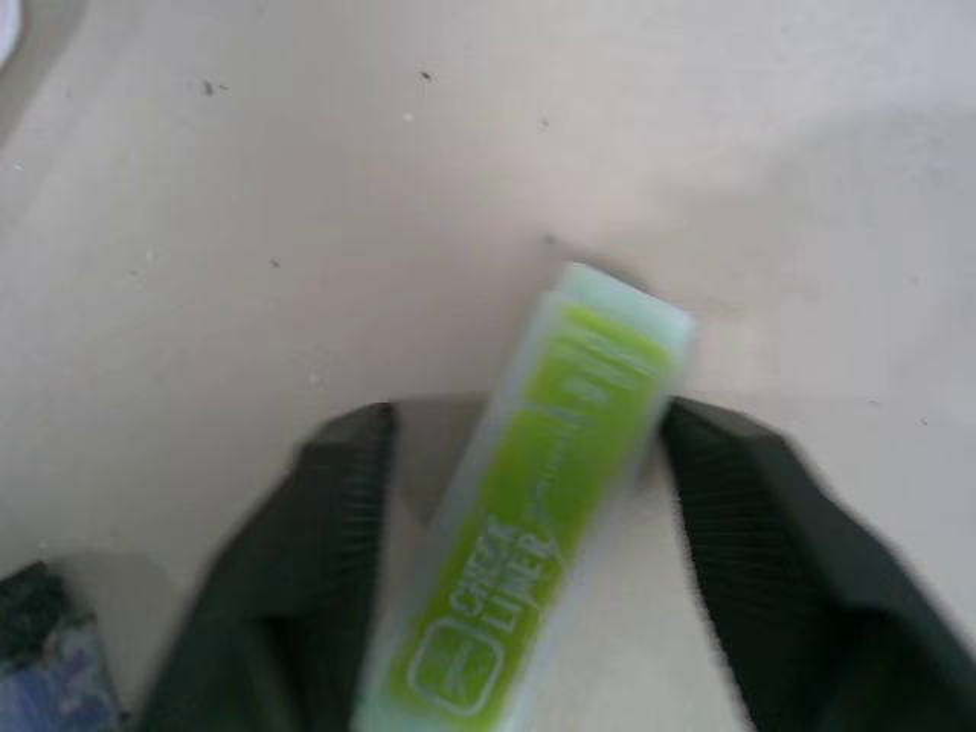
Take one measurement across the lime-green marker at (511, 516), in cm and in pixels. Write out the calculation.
True span ≈ 2.2 cm
Endpoints: (448, 488), (580, 547)
Span in pixels = sqrt((580 - 448)^2 + (547 - 488)^2) = 145 px
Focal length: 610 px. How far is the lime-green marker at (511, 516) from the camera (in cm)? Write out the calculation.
Depth = focal length * true span / span in pixels = 610 * 2.2 / 145 = 9.3 cm
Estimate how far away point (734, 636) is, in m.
0.075
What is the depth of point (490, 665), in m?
0.087
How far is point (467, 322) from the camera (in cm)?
10.5
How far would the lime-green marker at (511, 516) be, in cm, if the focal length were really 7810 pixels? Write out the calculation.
Depth = focal length * true span / span in pixels = 7810 * 2.2 / 145 = 118.5 cm
